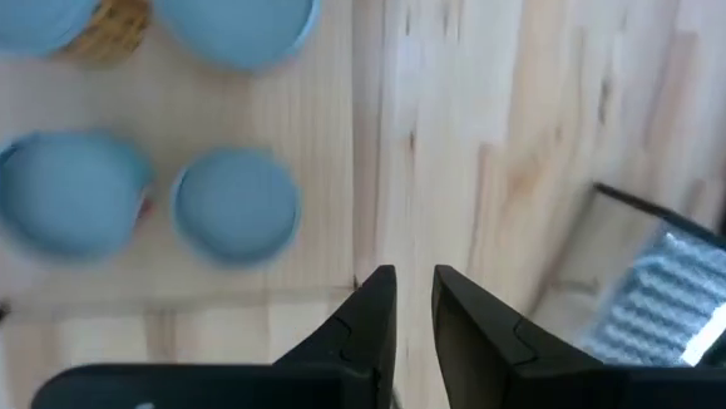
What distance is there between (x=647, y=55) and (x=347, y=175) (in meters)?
0.26

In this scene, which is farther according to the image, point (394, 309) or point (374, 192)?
point (374, 192)

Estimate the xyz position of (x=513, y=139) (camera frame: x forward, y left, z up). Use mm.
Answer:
(309, -115, 49)

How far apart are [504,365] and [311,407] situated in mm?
36

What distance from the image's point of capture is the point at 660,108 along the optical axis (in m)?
0.32

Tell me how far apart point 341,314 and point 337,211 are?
177 millimetres

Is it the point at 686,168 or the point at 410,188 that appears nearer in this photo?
the point at 410,188

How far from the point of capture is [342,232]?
25.6 cm

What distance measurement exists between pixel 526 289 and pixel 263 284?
220 millimetres

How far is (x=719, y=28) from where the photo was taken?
1.034 feet

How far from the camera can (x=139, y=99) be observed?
23.0 centimetres

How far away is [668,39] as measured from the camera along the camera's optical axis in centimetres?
31.1

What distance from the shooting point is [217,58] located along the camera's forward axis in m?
0.17

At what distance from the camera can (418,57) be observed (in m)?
0.28

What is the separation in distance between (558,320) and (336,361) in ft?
1.02

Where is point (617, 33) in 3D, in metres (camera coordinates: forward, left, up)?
(0.303, -0.192, 0.129)

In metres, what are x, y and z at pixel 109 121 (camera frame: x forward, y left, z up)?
(0.232, 0.141, 0.046)

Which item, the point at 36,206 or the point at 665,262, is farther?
the point at 665,262

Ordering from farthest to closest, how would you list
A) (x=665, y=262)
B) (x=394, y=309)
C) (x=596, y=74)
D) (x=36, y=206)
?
(x=596, y=74), (x=665, y=262), (x=36, y=206), (x=394, y=309)

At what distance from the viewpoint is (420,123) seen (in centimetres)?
29.4

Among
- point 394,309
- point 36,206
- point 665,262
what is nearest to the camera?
point 394,309

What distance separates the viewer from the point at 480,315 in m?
0.07

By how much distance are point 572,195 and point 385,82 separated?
0.590 feet
